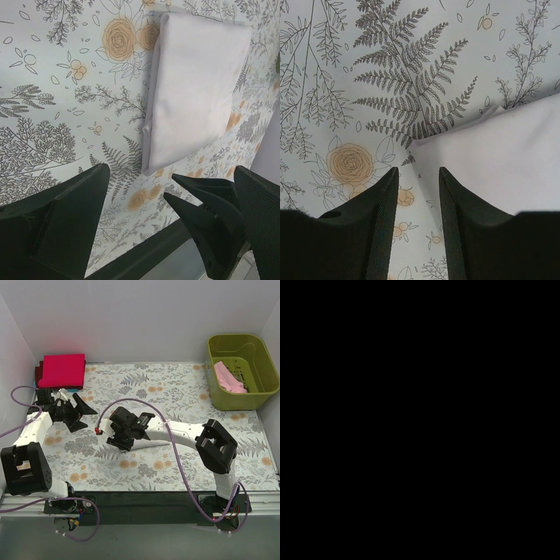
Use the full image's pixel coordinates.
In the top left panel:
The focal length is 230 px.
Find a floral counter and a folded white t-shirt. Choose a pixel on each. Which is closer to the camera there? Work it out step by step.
Floral counter: at (48, 87), depth ≈ 18.8 cm
Folded white t-shirt: at (193, 87), depth ≈ 32.5 cm
Depths: 18.8 < 32.5
Closer: floral counter
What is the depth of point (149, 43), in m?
0.252
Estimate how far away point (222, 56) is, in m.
0.346
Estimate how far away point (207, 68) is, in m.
0.329
